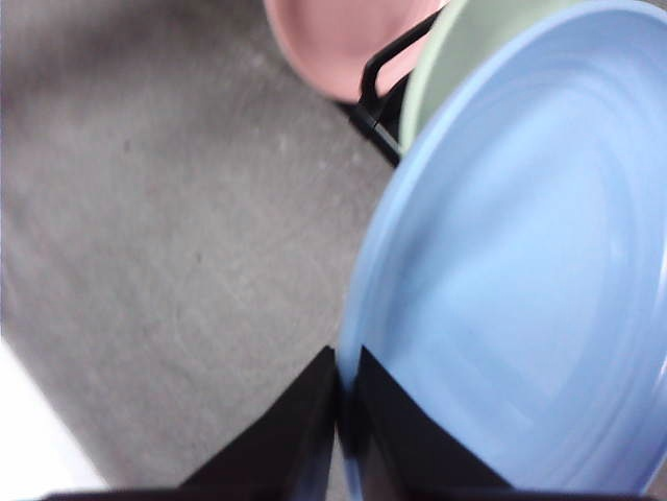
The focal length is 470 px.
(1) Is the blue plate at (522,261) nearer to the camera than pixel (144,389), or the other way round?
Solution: The blue plate at (522,261) is closer.
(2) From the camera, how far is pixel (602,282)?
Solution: Close to 16.9 centimetres.
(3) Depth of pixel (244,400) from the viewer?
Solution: 35.2 centimetres from the camera.
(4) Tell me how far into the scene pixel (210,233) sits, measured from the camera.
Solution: About 37.7 centimetres.
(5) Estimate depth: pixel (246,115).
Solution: It's roughly 40.6 centimetres from the lens.
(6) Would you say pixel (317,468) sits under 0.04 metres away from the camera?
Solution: No
